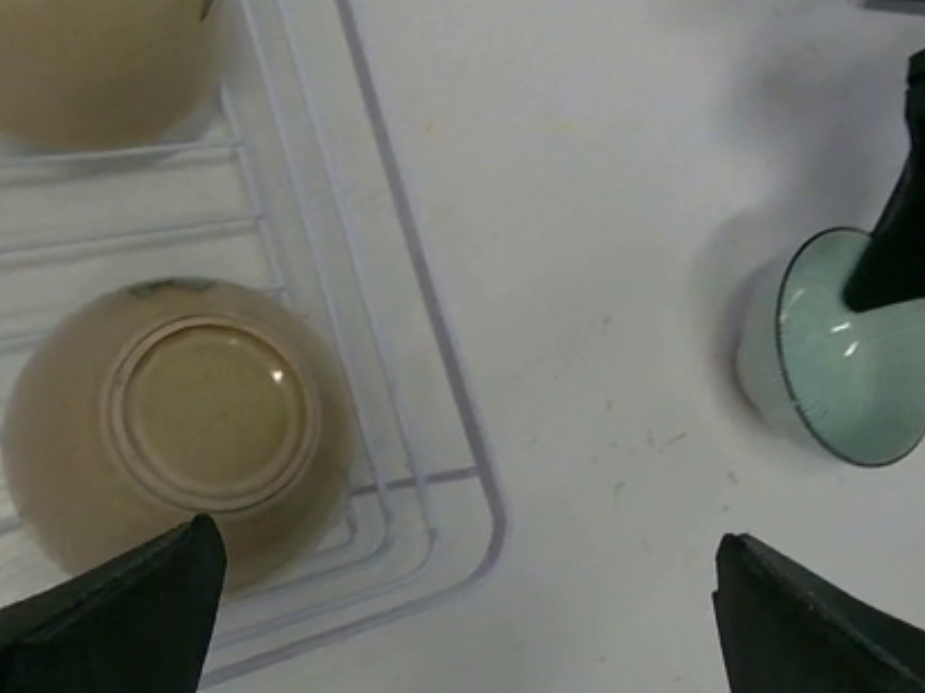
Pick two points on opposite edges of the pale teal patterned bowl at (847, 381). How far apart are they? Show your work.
True size ≈ 11.0 cm
Edges: (767, 270), (918, 442)
Size in the image = √((918 − 767)² + (442 − 270)²) = 229 px
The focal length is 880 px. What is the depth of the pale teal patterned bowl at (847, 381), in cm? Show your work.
Distance = focal length × true size / size in the image = 880 × 11.0 / 229 = 42.3 cm
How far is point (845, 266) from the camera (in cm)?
43.4
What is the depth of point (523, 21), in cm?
42.3
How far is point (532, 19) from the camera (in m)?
0.425
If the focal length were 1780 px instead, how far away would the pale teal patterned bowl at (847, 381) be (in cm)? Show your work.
Distance = focal length × true size / size in the image = 1780 × 11.0 / 229 = 85.5 cm
